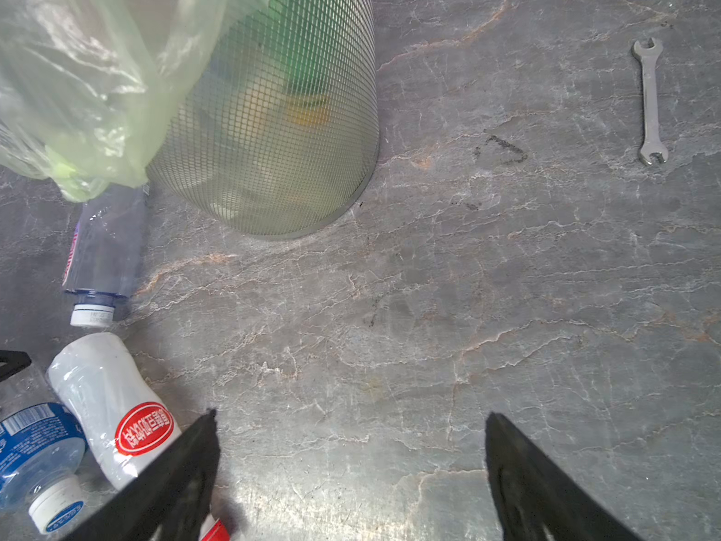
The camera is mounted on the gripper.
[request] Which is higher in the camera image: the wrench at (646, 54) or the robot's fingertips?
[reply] The wrench at (646, 54)
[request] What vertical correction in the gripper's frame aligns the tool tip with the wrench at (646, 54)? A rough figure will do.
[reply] 0.12 m up
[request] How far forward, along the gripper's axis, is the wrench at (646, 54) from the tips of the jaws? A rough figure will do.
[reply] Approximately 0.30 m
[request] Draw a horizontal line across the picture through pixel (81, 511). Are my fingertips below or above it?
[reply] Above
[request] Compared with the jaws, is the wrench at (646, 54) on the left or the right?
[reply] Right
